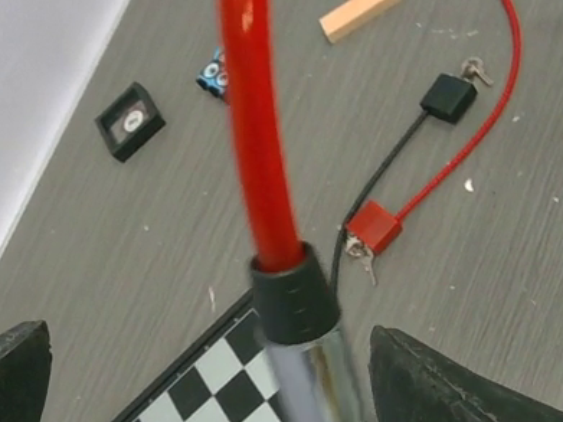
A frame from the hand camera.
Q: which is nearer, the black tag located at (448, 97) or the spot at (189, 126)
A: The black tag located at (448, 97).
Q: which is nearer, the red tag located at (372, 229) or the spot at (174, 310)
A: The red tag located at (372, 229).
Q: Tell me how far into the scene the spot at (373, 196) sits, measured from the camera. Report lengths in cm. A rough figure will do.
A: 54 cm.
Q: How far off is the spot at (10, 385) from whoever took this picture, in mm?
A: 111 mm.
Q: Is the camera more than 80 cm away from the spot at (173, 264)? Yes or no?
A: No.
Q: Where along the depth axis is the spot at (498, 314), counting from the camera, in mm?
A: 452 mm.
